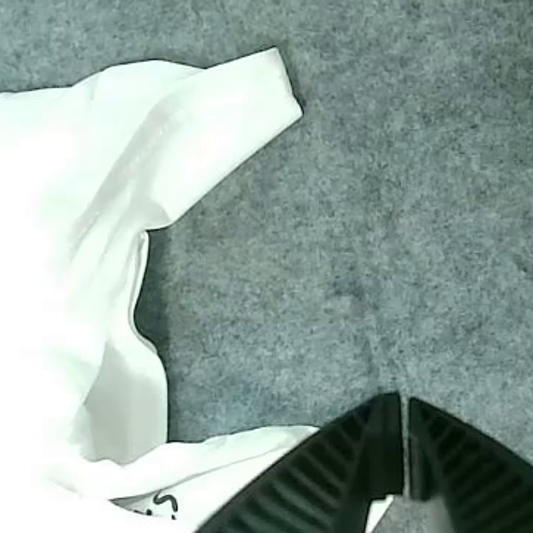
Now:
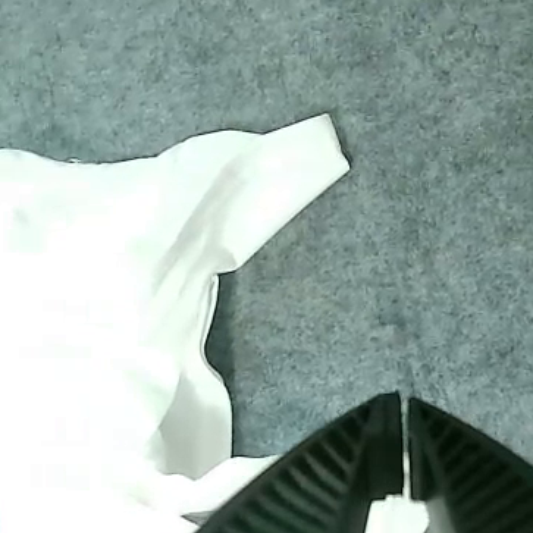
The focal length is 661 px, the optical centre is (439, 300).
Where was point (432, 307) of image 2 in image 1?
[393, 276]
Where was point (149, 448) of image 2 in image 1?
[72, 429]
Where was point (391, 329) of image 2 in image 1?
[347, 300]
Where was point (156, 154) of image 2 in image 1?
[69, 85]
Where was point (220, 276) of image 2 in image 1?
[151, 233]
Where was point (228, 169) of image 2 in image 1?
[157, 112]
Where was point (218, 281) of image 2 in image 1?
[147, 238]
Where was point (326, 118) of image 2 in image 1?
[275, 53]
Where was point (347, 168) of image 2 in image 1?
[299, 113]
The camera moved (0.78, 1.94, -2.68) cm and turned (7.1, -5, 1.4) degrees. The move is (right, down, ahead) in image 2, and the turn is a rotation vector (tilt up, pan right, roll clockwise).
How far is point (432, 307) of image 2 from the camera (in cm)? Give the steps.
Same point in image 1: (393, 276)
Lens distortion: small
With the camera's turn undone = (393, 276) rotated by (-7.1, 5, -1.4) degrees = (451, 359)
Disparity in y = 359 - 307 = 52 px
Pixels from centre = 359 - 300 = 59 px
Depth = (focal length × move down - pixels from centre × move ahead) / disparity = (661 × 1.94 - 59 × (-2.68)) / 52 = (1282.34 - (-158.12)) / 52 = 1440.46 / 52 = 27.7 cm
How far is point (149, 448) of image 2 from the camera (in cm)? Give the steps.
Same point in image 1: (72, 429)
Lens distortion: small
With the camera's turn undone = (72, 429) rotated by (-7.1, 5, -1.4) degrees = (138, 517)
Disparity in y = 517 - 448 = 69 px
Pixels from centre = 517 - 300 = 217 px
Depth = (focal length × move down - pixels from centre × move ahead) / disparity = (661 × 1.94 - 217 × (-2.68)) / 69 = (1282.34 - (-581.56)) / 69 = 1863.9 / 69 = 27.0 cm
